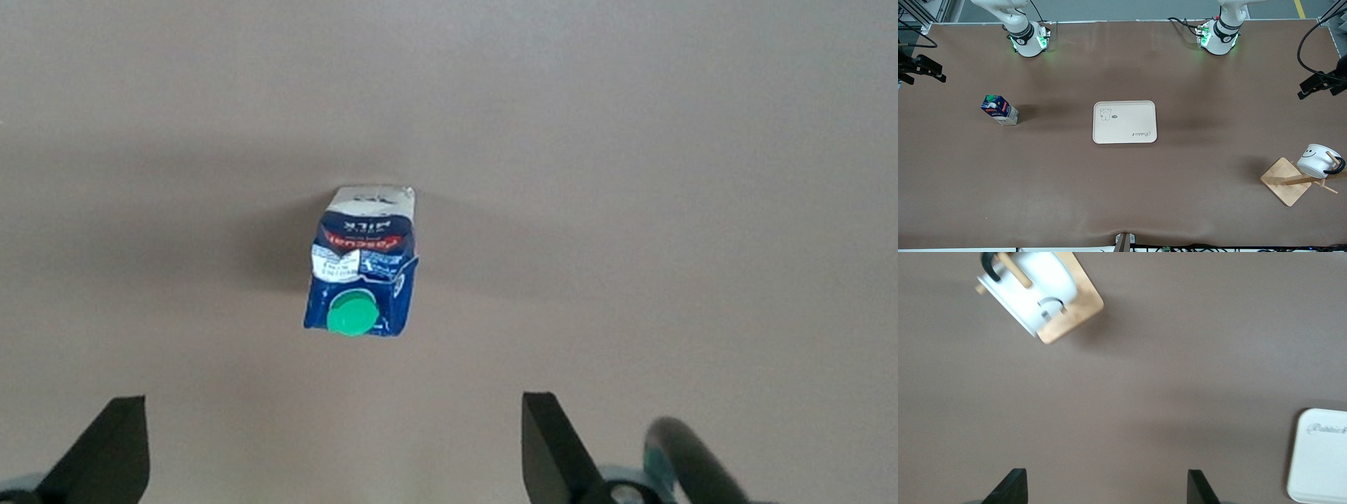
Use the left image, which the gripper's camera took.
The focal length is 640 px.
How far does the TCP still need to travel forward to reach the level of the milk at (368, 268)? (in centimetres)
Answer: 25.9 centimetres
